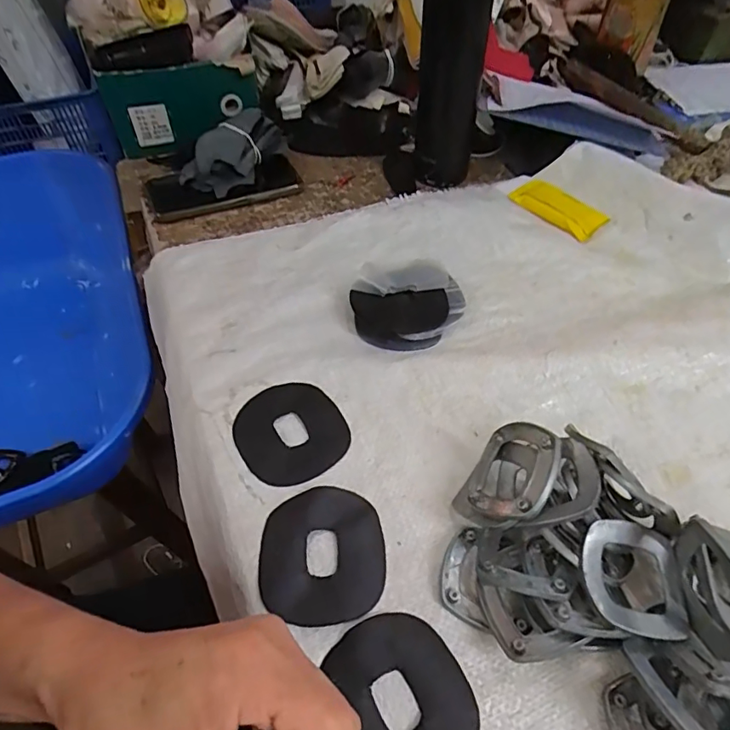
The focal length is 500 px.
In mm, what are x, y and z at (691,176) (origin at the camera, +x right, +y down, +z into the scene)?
(379, -219, 582)

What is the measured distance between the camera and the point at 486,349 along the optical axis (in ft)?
1.373

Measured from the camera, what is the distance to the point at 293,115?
0.656 meters

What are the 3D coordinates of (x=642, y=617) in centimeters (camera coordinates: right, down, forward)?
(14.4, 13.1, 26.0)

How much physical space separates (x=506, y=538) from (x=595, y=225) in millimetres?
370

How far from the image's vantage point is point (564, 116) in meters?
0.580

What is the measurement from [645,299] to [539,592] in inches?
12.53

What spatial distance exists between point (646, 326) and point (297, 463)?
1.029 feet

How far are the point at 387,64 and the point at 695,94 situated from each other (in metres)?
0.455

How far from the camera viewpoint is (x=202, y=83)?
1.900 feet

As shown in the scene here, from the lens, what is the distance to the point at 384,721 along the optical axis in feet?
0.846

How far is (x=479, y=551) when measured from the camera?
306 mm

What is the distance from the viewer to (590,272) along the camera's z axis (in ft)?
1.593

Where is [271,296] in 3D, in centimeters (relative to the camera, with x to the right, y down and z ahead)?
(-8.6, -6.3, 46.3)

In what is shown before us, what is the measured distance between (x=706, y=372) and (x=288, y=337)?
340 millimetres

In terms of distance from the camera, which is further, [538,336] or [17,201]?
[17,201]

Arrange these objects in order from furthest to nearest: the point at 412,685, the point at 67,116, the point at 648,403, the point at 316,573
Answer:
the point at 67,116 > the point at 648,403 > the point at 316,573 > the point at 412,685

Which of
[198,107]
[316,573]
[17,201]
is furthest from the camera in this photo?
[17,201]

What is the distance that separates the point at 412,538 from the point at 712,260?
414 mm

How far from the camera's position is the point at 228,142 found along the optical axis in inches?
21.19

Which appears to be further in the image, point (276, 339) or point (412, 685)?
point (276, 339)

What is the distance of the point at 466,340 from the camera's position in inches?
16.83

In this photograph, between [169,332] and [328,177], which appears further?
[328,177]
